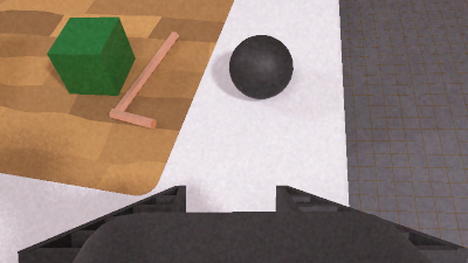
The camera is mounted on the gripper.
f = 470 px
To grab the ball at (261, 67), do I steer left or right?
The answer is right.
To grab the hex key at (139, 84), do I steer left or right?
The answer is left.
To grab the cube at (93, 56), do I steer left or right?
The answer is left.
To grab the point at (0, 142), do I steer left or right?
The answer is left.
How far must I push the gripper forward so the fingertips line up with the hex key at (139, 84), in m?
0.153 metres more.
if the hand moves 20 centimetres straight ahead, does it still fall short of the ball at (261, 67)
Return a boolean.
False
